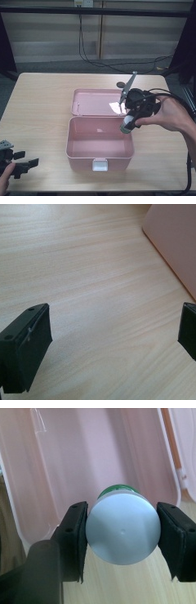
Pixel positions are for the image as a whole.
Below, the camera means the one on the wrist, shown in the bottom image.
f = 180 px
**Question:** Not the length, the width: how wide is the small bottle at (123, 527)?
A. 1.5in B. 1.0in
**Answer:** A

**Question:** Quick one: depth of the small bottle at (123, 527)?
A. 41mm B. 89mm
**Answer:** B

